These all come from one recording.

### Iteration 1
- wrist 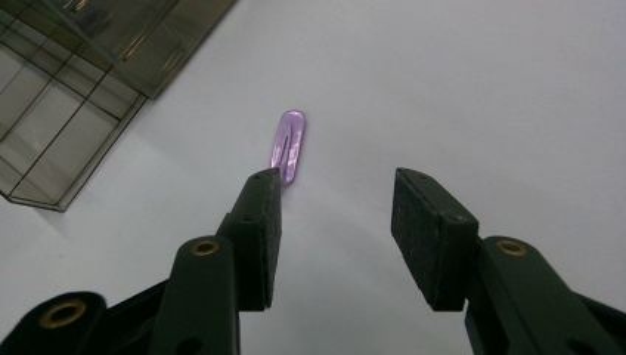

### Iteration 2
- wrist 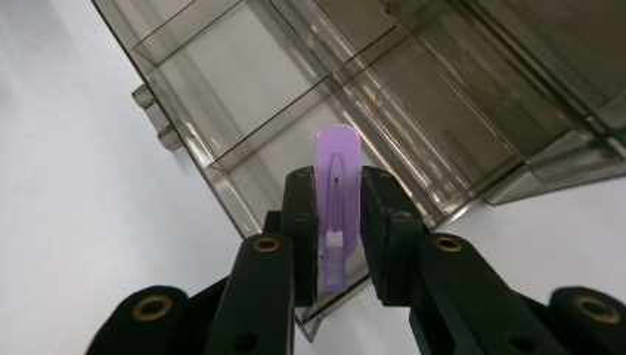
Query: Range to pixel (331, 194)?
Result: Approximately 93 mm
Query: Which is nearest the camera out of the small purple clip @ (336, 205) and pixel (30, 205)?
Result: The small purple clip @ (336, 205)
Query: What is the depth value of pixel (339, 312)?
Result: Approximately 136 mm
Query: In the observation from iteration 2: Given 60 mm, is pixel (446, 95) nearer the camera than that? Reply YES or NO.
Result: NO
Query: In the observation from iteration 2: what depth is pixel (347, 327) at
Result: Approximately 135 mm
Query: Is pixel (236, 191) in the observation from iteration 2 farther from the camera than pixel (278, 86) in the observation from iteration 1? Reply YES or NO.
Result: NO
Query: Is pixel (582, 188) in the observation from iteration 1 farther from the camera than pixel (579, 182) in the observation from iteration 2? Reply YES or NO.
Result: YES
